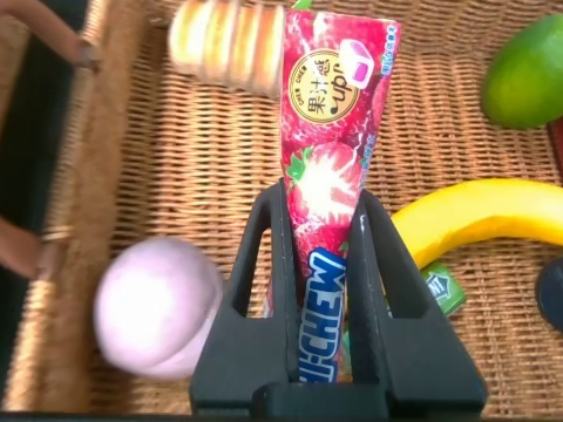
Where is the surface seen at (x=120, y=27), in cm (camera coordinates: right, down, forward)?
(-9.8, -11.2, 23.3)

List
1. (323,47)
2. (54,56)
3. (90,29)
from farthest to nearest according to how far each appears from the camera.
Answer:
1. (54,56)
2. (90,29)
3. (323,47)

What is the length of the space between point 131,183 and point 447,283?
0.204 metres

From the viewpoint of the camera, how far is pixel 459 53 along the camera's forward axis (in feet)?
1.043

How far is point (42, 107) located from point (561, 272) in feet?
1.150

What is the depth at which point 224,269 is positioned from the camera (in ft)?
0.760

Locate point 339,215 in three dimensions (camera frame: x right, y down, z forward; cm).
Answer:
(1.6, 0.1, 10.5)

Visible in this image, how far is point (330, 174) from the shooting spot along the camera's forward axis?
10.2cm

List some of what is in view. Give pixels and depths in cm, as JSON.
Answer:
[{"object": "yellow banana", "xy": [511, 217], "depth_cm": 22.4}, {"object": "green mango", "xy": [548, 68], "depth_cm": 23.7}, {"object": "red candy stick pack", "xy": [326, 140], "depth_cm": 9.9}]

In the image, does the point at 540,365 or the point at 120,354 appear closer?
the point at 120,354

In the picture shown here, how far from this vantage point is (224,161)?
25.7 cm

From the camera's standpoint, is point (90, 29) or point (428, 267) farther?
point (428, 267)

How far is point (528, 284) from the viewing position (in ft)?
0.835

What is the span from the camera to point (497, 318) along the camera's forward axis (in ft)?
0.792

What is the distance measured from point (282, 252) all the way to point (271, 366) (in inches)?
1.22

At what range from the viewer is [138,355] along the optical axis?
164 mm

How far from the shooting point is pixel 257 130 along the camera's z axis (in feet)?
0.881

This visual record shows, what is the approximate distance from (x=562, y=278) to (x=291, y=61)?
0.231m
